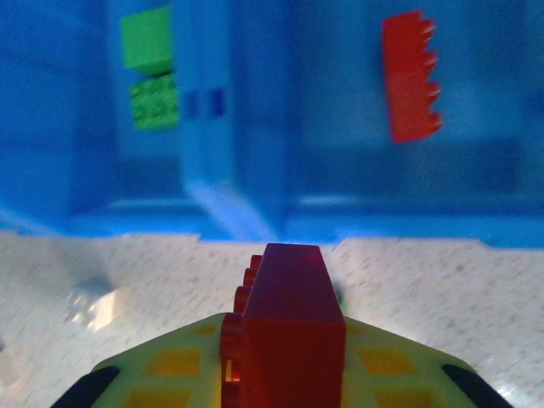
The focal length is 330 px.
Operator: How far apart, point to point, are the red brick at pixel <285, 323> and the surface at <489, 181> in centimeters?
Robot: about 18.3 cm
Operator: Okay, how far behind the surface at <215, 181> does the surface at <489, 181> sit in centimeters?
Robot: about 6.7 cm
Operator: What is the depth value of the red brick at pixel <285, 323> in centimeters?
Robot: about 6.2 cm
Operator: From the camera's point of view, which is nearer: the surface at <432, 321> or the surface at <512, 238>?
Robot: the surface at <512, 238>
